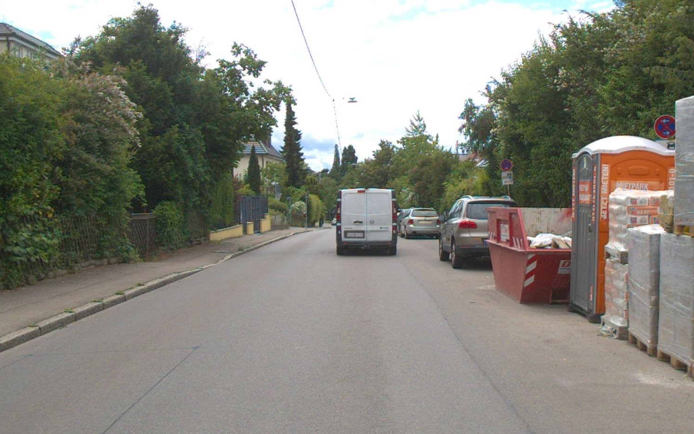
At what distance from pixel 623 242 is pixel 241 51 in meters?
19.9

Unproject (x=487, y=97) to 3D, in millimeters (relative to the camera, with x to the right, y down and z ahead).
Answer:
(5997, -4868, 32021)

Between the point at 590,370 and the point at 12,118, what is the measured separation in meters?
9.59

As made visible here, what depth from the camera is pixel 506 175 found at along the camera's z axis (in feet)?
89.5

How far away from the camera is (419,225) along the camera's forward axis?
36.1 metres

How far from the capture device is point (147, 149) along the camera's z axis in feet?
72.7

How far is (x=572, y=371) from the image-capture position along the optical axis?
6.81 m

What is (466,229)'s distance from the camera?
17472mm

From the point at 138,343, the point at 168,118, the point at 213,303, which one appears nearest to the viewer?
the point at 138,343

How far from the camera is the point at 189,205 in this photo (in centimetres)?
2513

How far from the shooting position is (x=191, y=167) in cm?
2338

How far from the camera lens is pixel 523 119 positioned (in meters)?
23.7

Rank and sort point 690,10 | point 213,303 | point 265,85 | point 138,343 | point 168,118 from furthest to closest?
point 265,85
point 168,118
point 690,10
point 213,303
point 138,343

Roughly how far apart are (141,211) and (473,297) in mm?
14385

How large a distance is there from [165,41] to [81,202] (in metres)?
8.99

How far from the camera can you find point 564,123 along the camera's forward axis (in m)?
22.2

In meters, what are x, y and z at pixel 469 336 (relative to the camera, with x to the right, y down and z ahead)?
(1.41, 1.31, 8.70)

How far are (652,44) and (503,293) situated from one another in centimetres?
565

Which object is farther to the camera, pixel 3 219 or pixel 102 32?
pixel 102 32

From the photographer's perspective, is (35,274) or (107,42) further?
(107,42)

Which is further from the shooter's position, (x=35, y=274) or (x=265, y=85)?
(x=265, y=85)

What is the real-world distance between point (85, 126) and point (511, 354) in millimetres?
10853

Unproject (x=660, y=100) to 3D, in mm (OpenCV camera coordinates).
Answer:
(6235, -2217, 14764)
